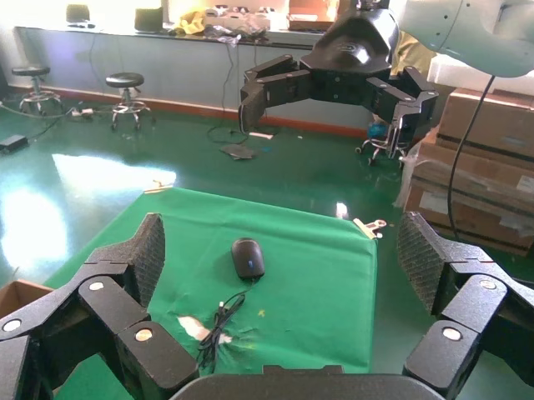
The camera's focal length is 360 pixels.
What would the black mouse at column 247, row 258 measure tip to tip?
8.4 centimetres
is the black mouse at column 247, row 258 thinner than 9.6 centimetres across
yep
